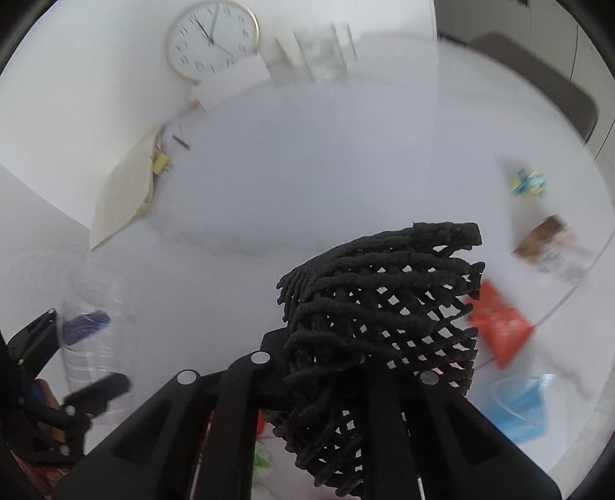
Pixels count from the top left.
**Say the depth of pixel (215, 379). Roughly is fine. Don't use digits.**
seven centimetres

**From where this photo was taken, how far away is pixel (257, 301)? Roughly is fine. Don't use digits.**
twenty-three centimetres

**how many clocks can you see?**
there is one clock.

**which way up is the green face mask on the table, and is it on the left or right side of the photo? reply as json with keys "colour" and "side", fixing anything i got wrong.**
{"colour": "blue, not green", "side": "right"}

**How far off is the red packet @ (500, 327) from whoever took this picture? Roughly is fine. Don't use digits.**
fourteen centimetres

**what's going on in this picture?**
a gripper with a black, mesh-like piece is held over a pale table with a clock, a clear plastic bottle, a face mask and some wrappers scattered around.

